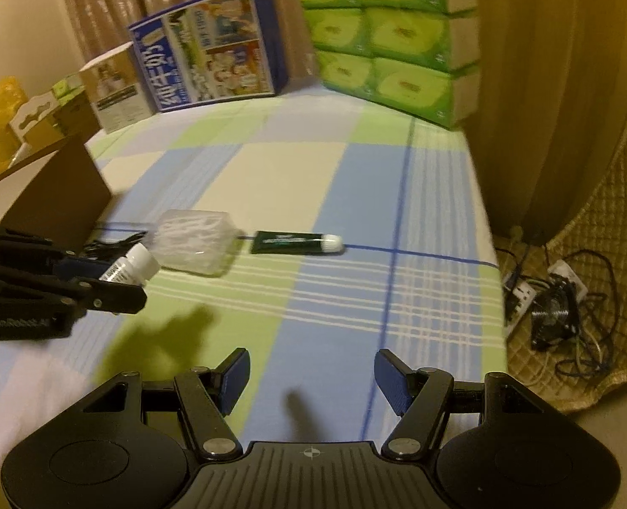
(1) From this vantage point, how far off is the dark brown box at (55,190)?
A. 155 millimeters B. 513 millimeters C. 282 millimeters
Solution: C
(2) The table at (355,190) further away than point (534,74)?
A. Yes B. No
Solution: B
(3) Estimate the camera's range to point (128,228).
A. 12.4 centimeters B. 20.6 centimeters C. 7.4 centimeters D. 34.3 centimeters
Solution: D
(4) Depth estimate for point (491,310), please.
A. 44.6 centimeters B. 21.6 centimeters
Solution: B
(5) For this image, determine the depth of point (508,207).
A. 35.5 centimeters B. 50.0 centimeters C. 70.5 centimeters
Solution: C
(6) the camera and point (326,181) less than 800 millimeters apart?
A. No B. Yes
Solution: B
